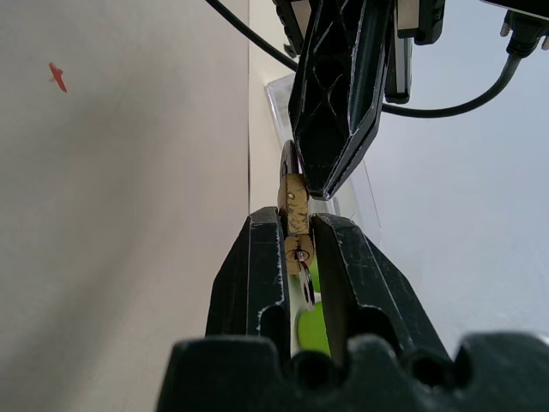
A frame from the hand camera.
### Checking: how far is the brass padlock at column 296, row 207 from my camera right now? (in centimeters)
Around 10.0 centimeters.

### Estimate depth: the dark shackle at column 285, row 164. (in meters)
Around 0.113 meters.

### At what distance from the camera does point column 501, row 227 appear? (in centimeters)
Around 56.7 centimeters.

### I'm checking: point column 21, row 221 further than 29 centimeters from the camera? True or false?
False.

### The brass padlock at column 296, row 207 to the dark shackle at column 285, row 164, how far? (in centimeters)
Around 2.0 centimeters.

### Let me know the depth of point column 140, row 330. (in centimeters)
Around 18.9 centimeters.

